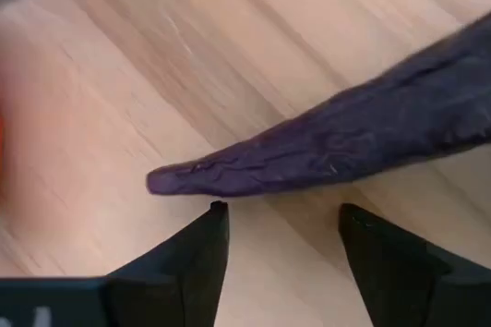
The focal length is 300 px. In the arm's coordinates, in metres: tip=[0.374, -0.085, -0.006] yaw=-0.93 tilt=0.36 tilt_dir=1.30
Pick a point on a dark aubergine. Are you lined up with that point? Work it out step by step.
Dark aubergine: at (356, 133)
Spot straight below the gripper: (290, 213)
Offset right in the image ≈ 0.021 m
Offset up in the image ≈ 0.028 m
Image right, in the arm's axes = (cos(yaw), sin(yaw)) = (cos(-0.93), sin(-0.93)) = (0.598, -0.802)
Image up, in the arm's axes = (-sin(yaw), cos(yaw)) = (0.802, 0.598)
Move = offset right × image right + offset up × image up = 0.021 × (0.598, -0.802) + 0.028 × (0.802, 0.598) = (0.035, 0.000) m
Goal = tip + move = (0.374, -0.085) + (0.035, 0.000) = (0.409, -0.085) m
Distance to move = √(0.035² + 0.000²) = 0.035 m
Lined up (within 0.02 m)? 0.035 ≥ 0.02, so no
